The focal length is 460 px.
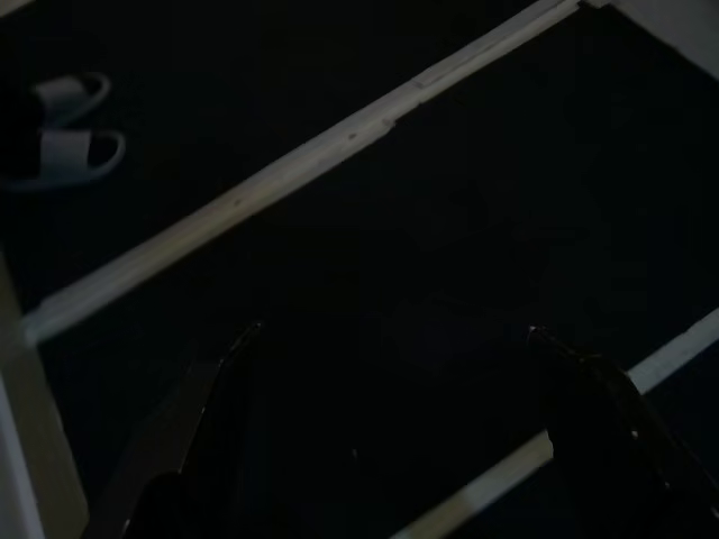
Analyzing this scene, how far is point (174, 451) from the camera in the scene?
69mm

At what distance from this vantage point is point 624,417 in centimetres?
7.6

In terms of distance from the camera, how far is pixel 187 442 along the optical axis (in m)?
0.07

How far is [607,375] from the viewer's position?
83 millimetres

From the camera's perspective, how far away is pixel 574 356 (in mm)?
80
